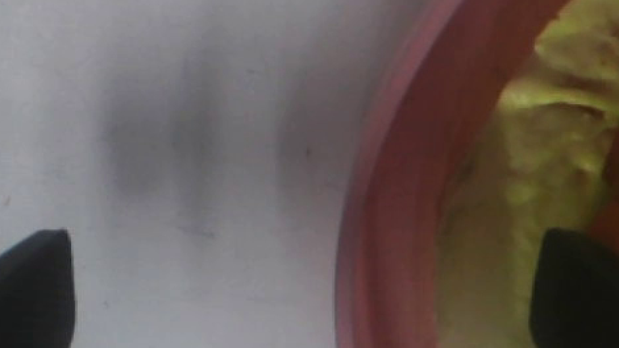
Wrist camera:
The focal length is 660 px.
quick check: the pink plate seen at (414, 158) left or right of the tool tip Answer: right
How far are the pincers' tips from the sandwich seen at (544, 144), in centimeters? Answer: about 5.7 cm
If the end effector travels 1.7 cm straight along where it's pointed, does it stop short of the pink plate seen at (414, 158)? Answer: yes
